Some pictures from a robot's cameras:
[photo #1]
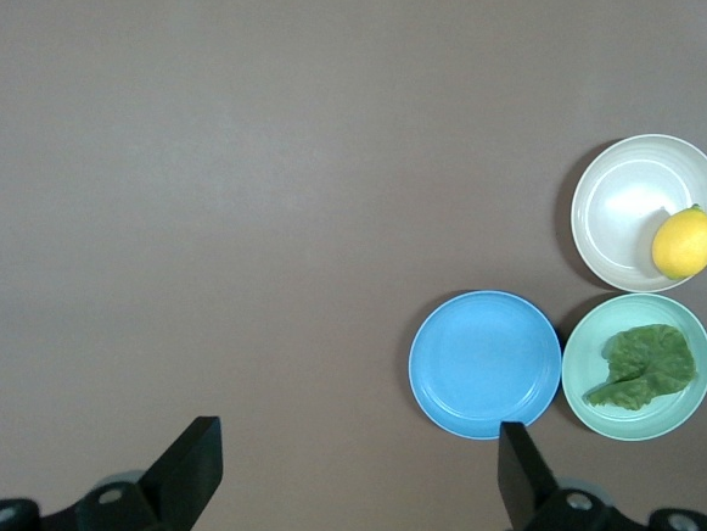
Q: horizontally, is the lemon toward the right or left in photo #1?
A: right
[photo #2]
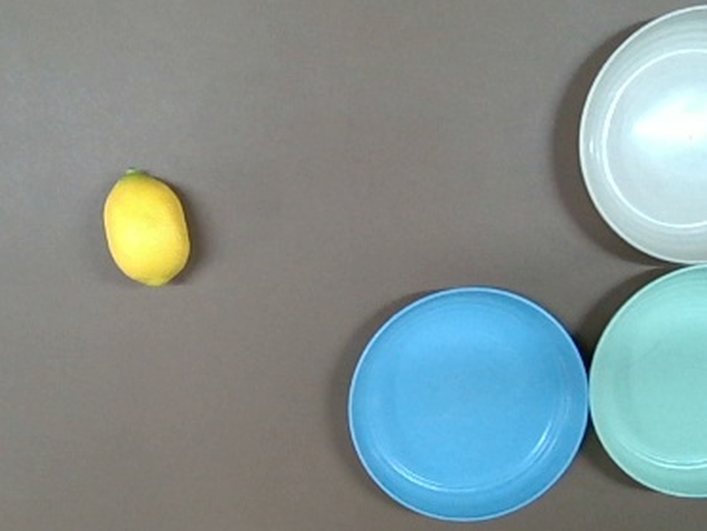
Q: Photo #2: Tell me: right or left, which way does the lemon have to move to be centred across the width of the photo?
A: right
